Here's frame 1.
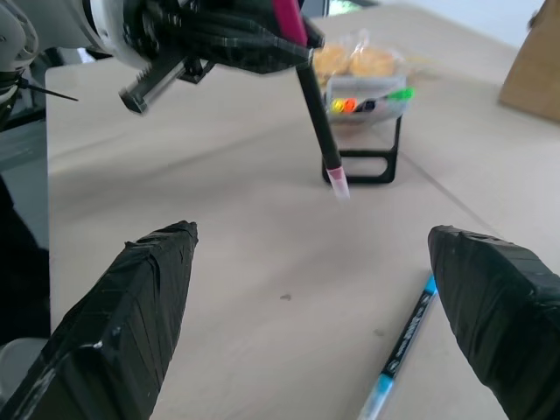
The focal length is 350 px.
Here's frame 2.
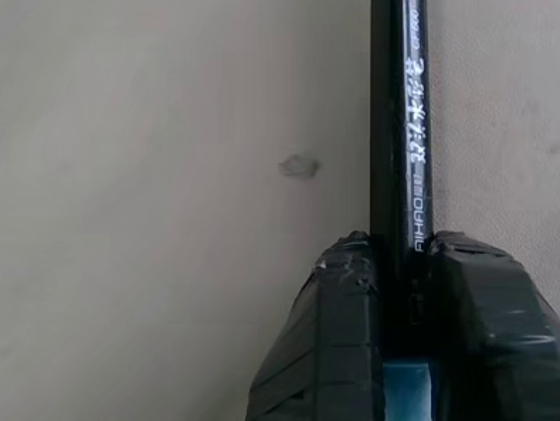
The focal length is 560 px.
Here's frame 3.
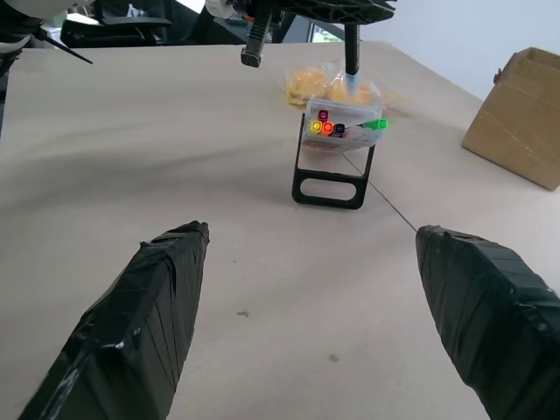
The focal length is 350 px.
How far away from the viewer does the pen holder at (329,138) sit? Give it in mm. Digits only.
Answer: 332
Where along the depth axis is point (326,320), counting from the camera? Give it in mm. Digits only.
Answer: 268
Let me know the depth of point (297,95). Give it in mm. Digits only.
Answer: 508
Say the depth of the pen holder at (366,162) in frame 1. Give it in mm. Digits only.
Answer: 383
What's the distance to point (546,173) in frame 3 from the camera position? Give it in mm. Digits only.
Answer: 425
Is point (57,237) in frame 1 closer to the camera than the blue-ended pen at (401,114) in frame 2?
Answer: No.
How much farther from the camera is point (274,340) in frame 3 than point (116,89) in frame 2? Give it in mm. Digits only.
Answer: 134
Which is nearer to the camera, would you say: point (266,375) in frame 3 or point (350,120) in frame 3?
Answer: point (266,375) in frame 3
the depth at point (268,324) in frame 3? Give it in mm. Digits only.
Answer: 260
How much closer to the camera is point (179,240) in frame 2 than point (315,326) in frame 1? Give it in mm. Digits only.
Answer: 151
